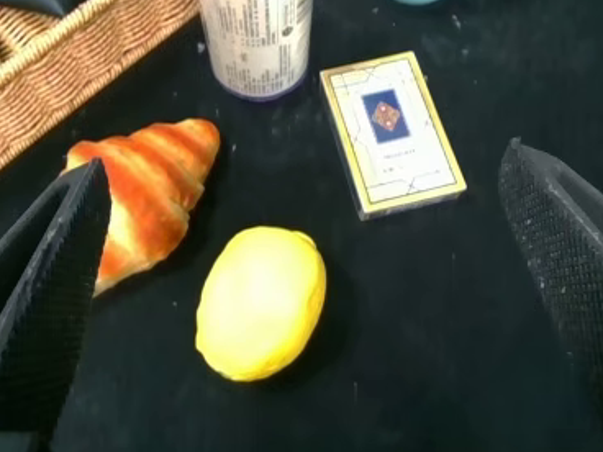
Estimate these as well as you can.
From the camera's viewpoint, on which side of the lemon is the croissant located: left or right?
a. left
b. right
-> a
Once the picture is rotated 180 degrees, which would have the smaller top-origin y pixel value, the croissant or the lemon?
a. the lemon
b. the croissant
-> a
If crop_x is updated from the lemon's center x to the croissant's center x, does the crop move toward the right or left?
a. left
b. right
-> a
